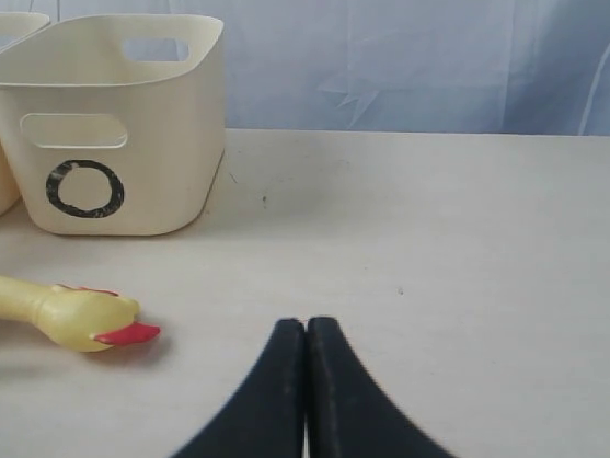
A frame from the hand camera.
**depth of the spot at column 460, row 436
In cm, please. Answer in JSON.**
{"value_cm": 31.9}

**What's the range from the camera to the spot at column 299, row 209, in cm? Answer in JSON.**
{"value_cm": 52.6}

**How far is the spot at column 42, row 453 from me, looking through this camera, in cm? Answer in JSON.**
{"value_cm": 31.2}

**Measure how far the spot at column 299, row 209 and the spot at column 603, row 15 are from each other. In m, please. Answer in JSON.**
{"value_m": 0.522}

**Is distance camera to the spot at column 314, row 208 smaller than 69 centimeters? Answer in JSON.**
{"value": true}

